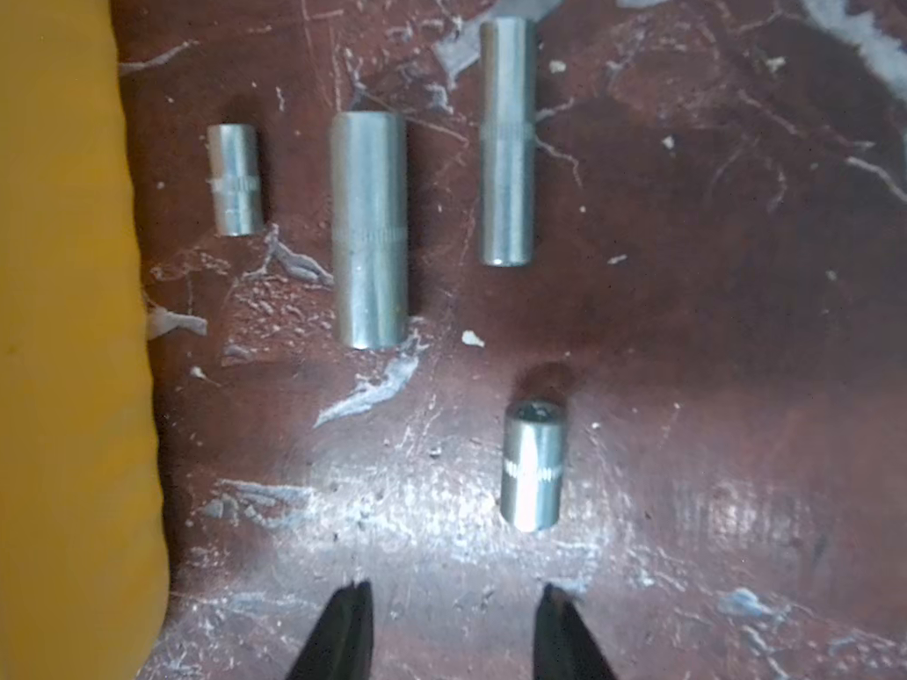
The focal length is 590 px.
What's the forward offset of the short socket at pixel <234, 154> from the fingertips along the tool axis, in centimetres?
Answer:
7.3
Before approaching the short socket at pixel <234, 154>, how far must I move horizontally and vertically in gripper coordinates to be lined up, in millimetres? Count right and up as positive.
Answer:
-50, 51
